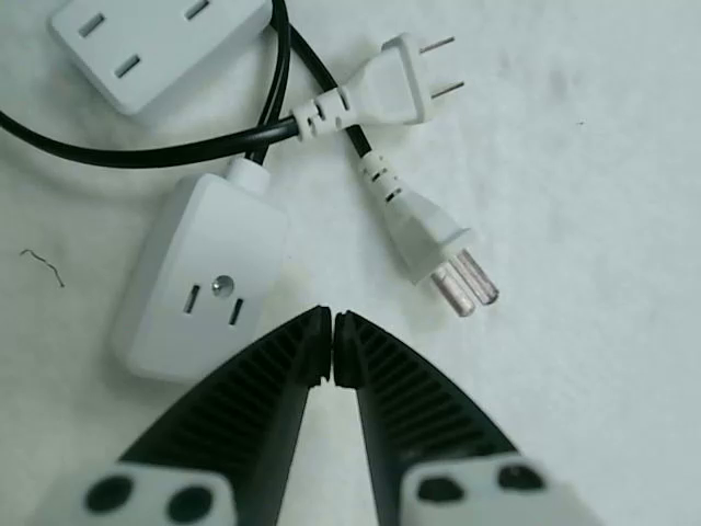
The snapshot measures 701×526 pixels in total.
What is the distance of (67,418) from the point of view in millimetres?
133

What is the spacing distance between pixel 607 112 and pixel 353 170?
3.23 inches

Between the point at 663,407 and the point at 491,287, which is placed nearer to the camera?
the point at 491,287

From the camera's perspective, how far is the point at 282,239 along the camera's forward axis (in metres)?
0.13

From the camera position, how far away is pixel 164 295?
0.363 feet

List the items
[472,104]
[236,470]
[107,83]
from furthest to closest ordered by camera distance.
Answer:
[472,104]
[107,83]
[236,470]

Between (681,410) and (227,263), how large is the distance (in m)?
0.15

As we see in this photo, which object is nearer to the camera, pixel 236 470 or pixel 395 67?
pixel 236 470

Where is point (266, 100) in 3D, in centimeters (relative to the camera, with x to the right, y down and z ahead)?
(-2.5, -4.3, 13.0)

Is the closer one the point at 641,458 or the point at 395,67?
the point at 395,67

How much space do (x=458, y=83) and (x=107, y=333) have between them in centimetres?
12.2

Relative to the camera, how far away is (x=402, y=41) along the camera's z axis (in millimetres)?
129

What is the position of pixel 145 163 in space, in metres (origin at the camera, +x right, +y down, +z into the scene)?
(-0.054, -0.024, 0.122)

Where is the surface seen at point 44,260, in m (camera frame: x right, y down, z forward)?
(-0.085, -0.001, 0.132)

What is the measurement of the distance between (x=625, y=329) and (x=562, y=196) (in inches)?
1.81

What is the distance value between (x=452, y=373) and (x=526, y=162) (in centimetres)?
6.7

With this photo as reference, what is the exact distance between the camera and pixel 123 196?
13.5 cm

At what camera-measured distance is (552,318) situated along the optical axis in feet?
0.50

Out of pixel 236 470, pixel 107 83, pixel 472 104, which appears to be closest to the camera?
pixel 236 470

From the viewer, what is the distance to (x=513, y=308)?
0.15 m

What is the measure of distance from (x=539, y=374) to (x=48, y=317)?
0.14 meters

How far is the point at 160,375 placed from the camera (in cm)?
11.3

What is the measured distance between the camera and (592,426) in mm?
153
